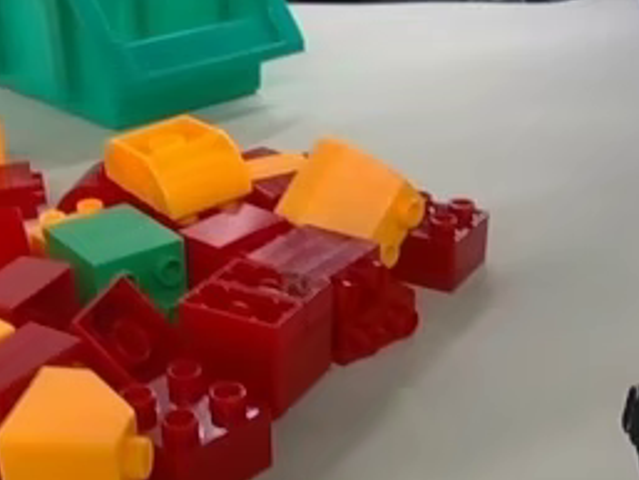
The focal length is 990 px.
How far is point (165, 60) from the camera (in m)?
0.496
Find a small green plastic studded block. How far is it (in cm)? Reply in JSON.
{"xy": [115, 242], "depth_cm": 29.0}
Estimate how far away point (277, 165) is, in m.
0.357
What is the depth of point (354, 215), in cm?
30.4
